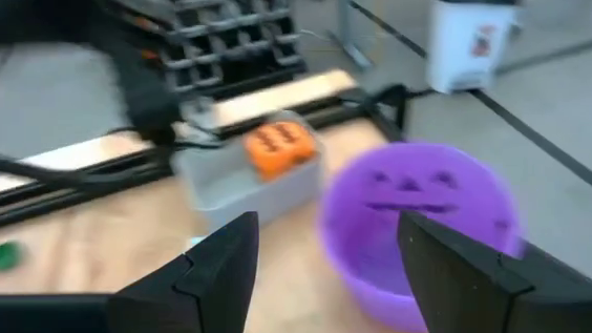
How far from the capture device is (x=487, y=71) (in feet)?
6.370

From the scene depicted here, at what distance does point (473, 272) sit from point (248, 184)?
498 millimetres

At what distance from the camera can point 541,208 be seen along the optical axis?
4.636ft

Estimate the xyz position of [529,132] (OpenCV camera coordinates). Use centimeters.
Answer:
(120.3, -17.3, 173.1)

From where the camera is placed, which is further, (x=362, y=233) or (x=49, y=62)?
(x=49, y=62)

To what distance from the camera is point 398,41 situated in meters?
2.590

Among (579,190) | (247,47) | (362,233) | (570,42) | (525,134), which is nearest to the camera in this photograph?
(362,233)

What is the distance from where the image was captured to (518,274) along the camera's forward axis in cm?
6.4

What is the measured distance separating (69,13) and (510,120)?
2.094 meters

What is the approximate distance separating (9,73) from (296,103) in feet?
11.926

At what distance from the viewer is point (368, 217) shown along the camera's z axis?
1.407 feet

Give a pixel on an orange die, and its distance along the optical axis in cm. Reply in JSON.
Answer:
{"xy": [279, 146], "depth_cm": 47.9}

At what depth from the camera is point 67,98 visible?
2.579 metres

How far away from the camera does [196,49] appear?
2.062m

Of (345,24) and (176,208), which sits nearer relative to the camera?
(176,208)

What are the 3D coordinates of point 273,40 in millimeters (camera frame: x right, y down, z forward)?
(-141, -787, 2108)

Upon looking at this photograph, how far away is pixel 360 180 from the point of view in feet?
1.272

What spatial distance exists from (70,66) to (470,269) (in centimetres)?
370.3
